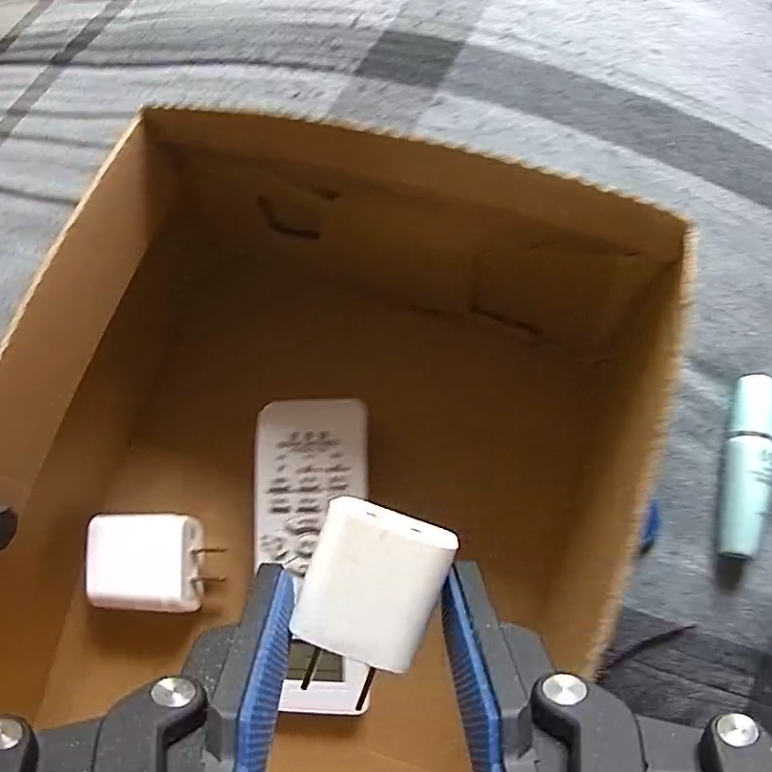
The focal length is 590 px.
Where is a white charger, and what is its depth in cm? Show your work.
Position in the image: (376, 569)
Endpoints: (310, 564), (433, 607)
Size in the image = √((433 - 310)² + (607 - 564)²) = 130 px
True size ≈ 2.6 cm
Depth = focal length · true size / size in the image = 590 · 2.6 / 130 = 11.8 cm
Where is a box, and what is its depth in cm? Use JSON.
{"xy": [498, 307], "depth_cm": 25.5}
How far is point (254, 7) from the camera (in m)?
0.361
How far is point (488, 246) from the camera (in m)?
0.213
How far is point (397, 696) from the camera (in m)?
0.235
